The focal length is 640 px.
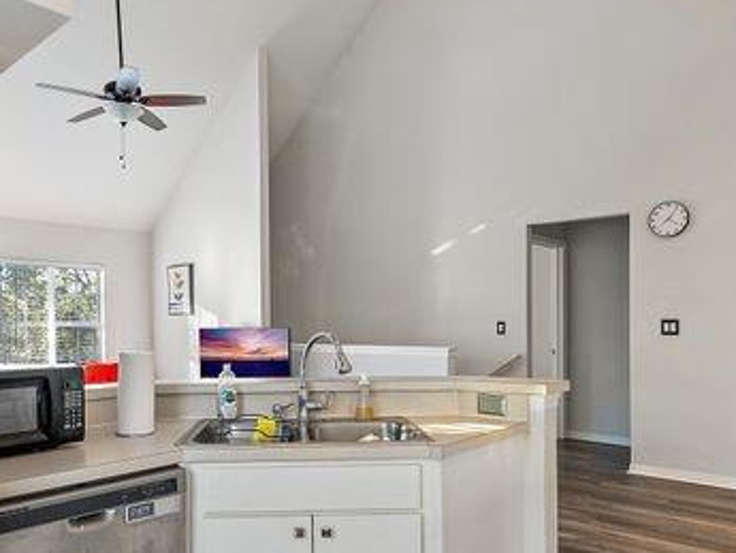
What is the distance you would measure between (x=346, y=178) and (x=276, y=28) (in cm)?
163

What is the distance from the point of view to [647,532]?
3.59 metres

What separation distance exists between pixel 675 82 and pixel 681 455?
2.72 m

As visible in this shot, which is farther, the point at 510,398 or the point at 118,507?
the point at 510,398

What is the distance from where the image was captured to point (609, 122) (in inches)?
209

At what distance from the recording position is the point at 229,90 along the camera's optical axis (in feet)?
21.2

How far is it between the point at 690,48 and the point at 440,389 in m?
3.81

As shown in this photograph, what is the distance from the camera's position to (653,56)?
16.9ft

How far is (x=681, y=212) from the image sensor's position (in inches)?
194

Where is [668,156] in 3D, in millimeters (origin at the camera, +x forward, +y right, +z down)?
(5037, 2168, -849)

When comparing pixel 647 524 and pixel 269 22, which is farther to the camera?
pixel 269 22

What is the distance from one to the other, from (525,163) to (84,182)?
14.6ft

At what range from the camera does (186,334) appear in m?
7.27

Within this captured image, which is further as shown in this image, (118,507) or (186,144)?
(186,144)

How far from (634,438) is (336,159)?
13.2 feet

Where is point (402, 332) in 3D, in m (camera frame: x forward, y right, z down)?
(6.44, 0.32, 0.57)

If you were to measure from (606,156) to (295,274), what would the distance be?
3.48 metres

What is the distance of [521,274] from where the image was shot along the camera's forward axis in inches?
225

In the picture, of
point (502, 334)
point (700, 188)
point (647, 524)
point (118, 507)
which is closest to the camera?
point (118, 507)

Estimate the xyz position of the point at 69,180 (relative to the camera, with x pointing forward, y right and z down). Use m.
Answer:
(6.58, -3.15, -1.00)

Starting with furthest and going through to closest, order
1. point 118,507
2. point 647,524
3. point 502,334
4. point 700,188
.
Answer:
point 502,334 > point 700,188 > point 647,524 > point 118,507

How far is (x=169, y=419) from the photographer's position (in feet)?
7.54

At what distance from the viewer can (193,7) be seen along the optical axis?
18.0ft
